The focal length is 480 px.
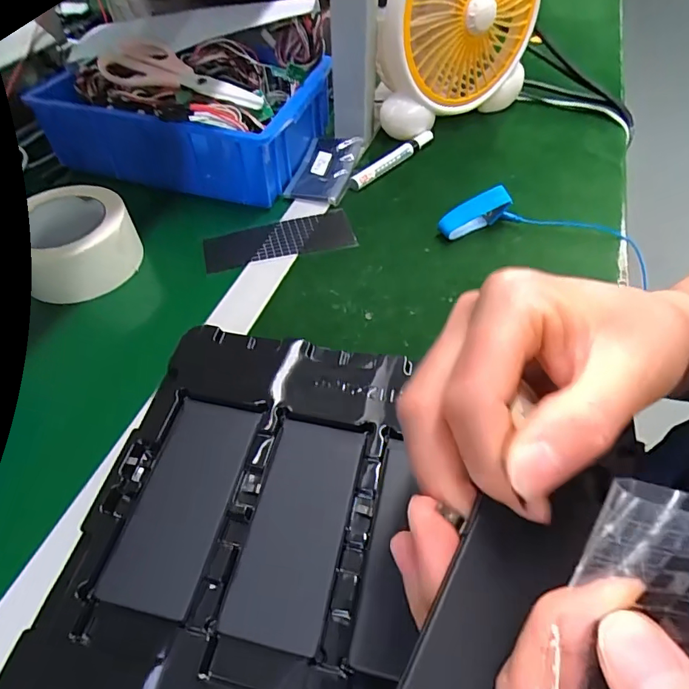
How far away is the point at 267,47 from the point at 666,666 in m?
0.619

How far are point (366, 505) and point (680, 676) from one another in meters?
0.158

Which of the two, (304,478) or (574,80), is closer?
(304,478)

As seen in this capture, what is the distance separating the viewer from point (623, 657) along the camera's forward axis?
4.25 inches

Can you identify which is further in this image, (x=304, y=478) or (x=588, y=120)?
(x=588, y=120)

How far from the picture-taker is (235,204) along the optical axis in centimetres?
51.4

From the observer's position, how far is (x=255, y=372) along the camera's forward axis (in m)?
0.291

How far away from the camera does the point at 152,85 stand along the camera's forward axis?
1.661 ft

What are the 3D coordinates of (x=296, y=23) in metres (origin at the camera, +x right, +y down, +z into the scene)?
(-0.052, -0.346, 0.513)

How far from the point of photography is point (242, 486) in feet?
0.847

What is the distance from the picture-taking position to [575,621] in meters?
0.115

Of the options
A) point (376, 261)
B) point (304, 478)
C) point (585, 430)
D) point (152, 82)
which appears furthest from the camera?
point (152, 82)

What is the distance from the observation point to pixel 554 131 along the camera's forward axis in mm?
600

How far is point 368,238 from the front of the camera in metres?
0.478

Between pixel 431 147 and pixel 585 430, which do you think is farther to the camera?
pixel 431 147

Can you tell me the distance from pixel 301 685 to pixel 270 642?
0.022 m

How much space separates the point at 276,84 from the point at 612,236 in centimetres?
37.9

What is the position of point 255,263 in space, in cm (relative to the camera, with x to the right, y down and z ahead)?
(-8.5, -7.7, 45.0)

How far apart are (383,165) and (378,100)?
172 mm

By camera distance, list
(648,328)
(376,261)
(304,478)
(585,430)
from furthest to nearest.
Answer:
(376,261) → (304,478) → (648,328) → (585,430)

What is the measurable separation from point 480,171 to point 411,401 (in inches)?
17.97

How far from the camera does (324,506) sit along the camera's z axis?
0.820ft

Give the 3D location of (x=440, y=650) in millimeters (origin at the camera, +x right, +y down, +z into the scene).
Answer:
(26, 82, 128)
